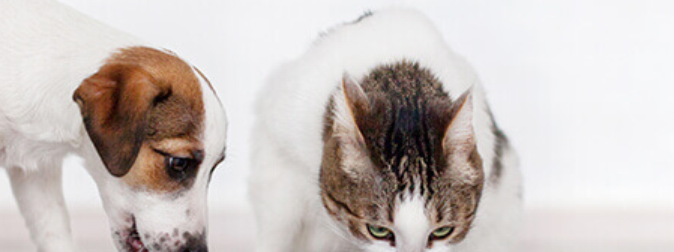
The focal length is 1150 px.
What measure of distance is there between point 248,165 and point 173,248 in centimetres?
53

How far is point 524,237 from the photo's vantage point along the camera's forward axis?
5.87 m

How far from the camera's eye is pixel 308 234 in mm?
2928

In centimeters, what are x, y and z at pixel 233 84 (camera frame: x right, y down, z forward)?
(-49, -19, 546)

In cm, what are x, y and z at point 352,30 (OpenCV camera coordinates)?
(4, -24, 294)

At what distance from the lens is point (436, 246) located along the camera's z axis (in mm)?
2483

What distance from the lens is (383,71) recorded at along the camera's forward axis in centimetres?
266

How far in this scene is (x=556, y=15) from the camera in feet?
18.3

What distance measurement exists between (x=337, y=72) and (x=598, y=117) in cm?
314

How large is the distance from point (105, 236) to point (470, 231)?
11.6 ft

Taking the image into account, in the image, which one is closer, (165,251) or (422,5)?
(165,251)

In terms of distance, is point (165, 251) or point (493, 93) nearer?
point (165, 251)

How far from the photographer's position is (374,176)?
2419mm

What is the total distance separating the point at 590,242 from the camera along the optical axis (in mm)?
5805

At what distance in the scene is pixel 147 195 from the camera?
8.31 ft

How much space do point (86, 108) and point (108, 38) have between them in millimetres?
363

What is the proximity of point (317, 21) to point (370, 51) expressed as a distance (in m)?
2.65

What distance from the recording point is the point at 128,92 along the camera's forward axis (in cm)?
244

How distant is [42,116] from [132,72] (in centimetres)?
28

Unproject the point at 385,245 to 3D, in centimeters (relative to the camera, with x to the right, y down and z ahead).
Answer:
(10, 26, 247)

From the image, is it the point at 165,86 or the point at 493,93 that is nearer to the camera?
the point at 165,86

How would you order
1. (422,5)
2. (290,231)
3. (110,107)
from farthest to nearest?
(422,5) > (290,231) > (110,107)

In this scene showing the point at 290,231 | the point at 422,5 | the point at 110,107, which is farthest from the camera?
the point at 422,5
